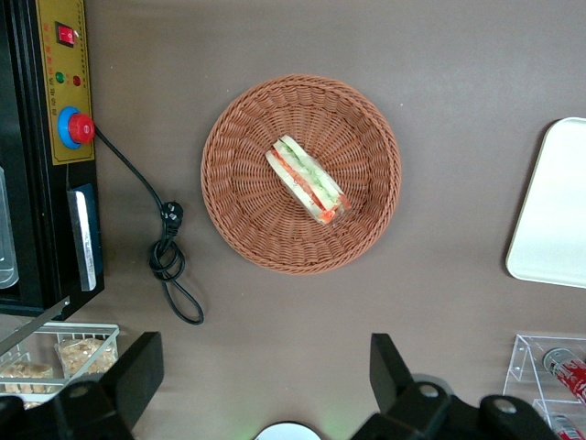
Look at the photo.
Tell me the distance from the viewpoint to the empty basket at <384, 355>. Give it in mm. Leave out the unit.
not in view
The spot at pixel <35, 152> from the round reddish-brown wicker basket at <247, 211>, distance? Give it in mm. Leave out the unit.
291
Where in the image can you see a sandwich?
<308, 181>
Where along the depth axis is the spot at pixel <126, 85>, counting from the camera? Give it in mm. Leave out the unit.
544
